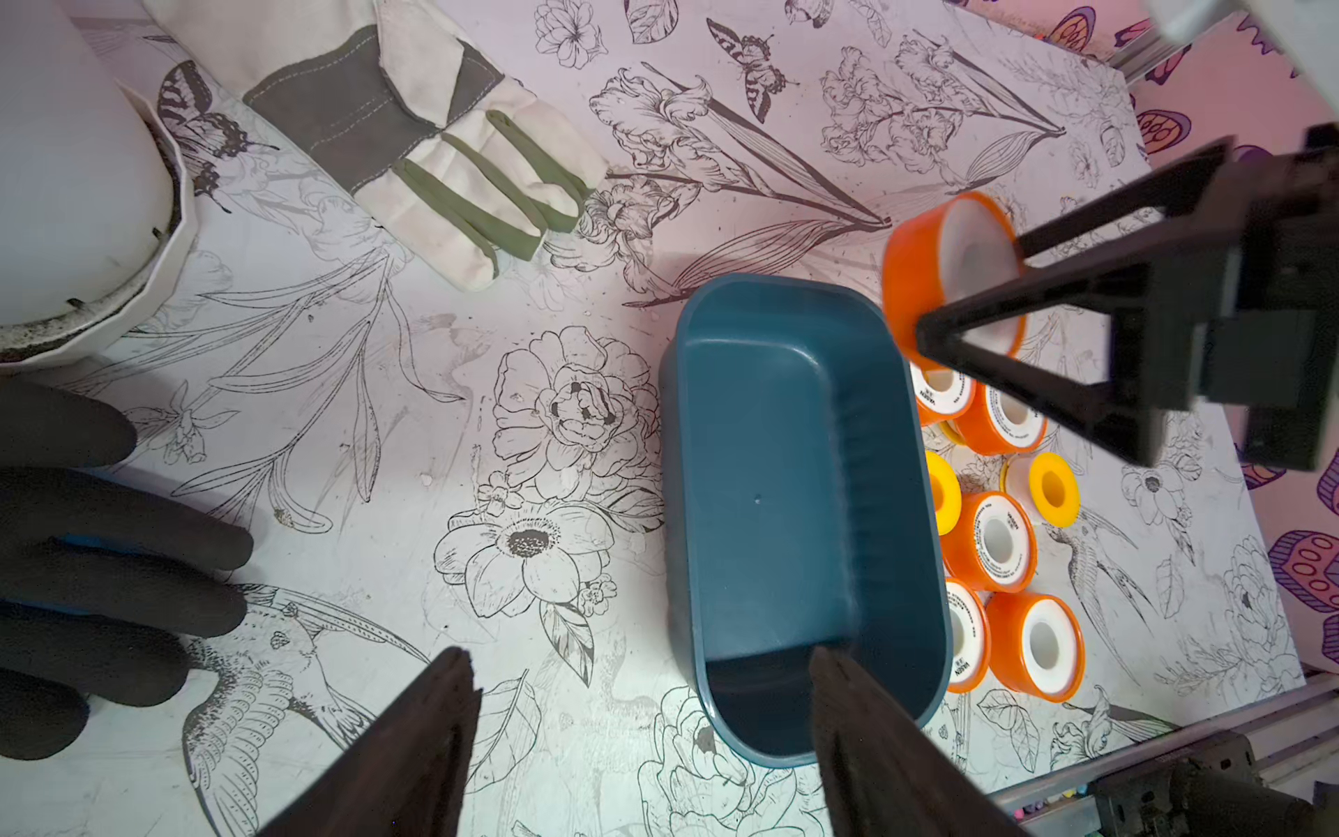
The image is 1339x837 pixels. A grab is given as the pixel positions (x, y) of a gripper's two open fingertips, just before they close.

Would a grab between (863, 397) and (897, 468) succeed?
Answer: No

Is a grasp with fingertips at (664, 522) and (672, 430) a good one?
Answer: No

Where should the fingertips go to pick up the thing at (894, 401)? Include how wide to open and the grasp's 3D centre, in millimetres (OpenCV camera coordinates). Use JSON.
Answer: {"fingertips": [[626, 451], [705, 459]], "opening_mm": 51, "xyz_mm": [11, 25, 284]}

